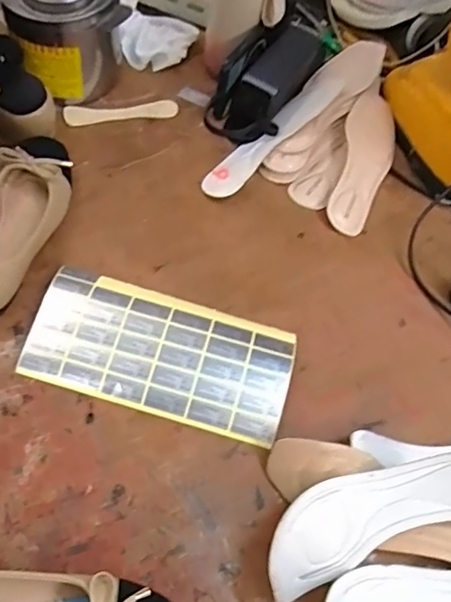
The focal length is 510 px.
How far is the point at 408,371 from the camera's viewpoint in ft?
1.73

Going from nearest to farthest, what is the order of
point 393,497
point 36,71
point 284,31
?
1. point 393,497
2. point 36,71
3. point 284,31

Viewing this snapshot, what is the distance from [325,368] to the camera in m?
0.52

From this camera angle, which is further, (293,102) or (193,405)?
(293,102)

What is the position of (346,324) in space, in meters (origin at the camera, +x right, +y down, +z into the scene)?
(0.122, 0.028, 0.551)

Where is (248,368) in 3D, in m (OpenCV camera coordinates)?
(0.020, 0.066, 0.488)

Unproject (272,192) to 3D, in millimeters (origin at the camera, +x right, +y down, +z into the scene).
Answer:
(51, -123, 639)

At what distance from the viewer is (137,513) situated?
16.36 inches

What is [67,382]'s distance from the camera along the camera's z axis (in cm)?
46.8

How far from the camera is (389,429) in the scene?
0.50 metres

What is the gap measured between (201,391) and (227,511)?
0.360 feet

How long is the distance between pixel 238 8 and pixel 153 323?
15.76 inches

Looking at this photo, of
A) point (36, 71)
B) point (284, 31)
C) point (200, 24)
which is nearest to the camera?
point (36, 71)

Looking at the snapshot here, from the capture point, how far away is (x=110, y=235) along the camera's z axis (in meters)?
0.57

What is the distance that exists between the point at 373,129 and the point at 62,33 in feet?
1.29

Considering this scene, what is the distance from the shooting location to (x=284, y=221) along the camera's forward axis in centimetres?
61.9

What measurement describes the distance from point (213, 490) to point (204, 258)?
0.816 feet

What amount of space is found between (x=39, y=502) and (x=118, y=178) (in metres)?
0.38

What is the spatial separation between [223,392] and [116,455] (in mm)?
115

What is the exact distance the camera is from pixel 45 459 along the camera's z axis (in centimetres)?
42.7

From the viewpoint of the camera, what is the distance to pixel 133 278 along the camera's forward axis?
0.54 m

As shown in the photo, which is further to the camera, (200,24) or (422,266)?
(200,24)

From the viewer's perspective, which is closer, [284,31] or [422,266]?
[422,266]
